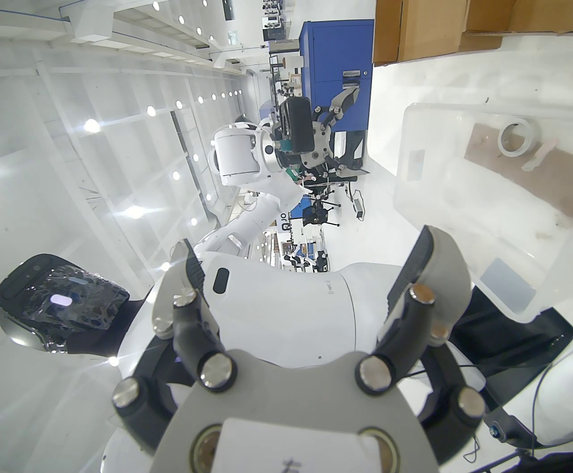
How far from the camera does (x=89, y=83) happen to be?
126.09 inches

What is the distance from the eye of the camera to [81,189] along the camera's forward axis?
119.15 inches

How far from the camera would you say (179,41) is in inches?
212.15

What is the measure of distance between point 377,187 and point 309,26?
1.521 m

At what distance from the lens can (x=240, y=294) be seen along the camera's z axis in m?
0.416

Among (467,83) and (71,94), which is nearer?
(467,83)

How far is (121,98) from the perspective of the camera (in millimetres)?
3819

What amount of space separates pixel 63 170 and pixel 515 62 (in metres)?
4.391

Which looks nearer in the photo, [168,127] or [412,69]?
[412,69]

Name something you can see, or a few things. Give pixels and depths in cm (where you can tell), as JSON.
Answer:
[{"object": "tray", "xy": [406, 134], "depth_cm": 38.1}, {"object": "ring", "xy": [514, 136]}]

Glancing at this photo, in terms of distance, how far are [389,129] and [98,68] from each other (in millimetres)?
5273

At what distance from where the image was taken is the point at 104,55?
349.8 cm

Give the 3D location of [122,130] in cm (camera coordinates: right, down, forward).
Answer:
(-321.2, -181.5, 381.1)

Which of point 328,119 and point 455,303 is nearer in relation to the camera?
point 455,303

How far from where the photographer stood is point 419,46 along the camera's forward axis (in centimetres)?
43.7

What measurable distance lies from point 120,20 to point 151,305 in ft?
20.242

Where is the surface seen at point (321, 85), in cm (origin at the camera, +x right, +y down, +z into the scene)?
(17.6, -86.1, 128.6)

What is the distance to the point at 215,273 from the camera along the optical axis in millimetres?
441
